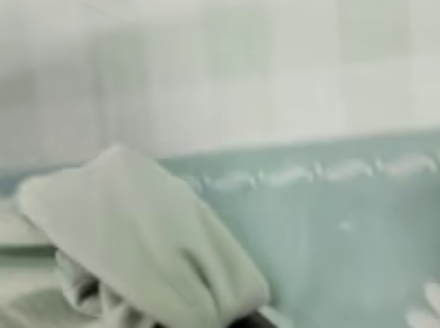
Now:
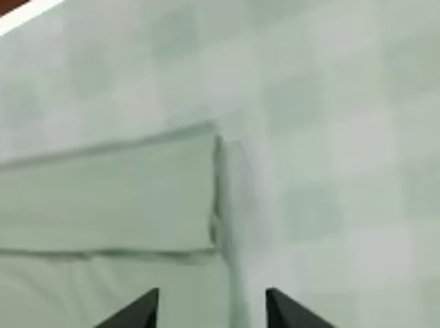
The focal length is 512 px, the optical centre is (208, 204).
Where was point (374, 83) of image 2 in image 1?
out of view
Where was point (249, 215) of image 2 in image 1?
out of view
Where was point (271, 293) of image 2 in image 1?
on the gripper
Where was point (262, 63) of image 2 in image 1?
out of view
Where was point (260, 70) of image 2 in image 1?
out of view
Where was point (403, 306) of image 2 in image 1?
[420, 11]
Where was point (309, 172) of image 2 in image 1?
out of view
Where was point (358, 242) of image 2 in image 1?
out of view
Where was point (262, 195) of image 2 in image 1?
out of view
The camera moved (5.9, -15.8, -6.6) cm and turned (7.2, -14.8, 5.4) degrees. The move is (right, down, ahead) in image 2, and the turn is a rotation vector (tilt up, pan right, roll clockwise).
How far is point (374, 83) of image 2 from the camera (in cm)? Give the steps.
Match in image 1: out of view, so can't triangulate
Depth by eye ≈ 32.7 cm
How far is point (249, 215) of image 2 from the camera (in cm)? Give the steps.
Match in image 1: out of view, so can't triangulate
Depth by eye ≈ 37.5 cm
